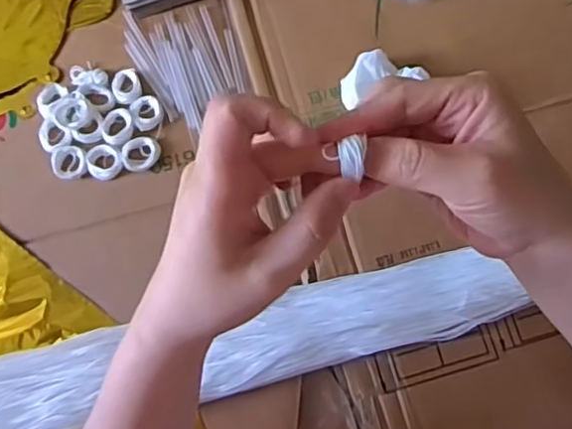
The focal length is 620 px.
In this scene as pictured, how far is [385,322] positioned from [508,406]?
0.337 ft

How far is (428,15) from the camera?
0.499 m

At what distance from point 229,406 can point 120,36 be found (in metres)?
0.309

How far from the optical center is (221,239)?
24.2 centimetres

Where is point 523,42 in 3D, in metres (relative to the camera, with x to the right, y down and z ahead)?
(0.190, -0.138, 0.488)

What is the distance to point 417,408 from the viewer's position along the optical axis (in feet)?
1.396

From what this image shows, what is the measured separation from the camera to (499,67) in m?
0.481

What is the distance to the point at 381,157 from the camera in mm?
252

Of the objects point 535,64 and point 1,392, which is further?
point 535,64

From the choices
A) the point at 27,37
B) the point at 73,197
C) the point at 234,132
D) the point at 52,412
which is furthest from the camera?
the point at 27,37

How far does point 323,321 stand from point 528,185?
0.206 m

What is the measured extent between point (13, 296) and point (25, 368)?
6.0cm

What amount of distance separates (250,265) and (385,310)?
0.661ft

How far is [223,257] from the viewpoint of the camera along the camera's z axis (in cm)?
24.5

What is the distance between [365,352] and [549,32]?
29.7cm

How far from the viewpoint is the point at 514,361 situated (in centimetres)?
42.8

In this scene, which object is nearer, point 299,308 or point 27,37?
point 299,308

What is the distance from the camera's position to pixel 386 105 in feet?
0.832

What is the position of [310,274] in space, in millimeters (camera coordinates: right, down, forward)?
(18, 44, 452)

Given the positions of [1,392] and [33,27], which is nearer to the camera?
[1,392]

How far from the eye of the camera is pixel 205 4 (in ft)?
1.717

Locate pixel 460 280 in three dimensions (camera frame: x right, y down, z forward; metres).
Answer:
(0.121, 0.046, 0.427)

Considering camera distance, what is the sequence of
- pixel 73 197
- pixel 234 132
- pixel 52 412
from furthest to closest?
pixel 73 197 > pixel 52 412 > pixel 234 132
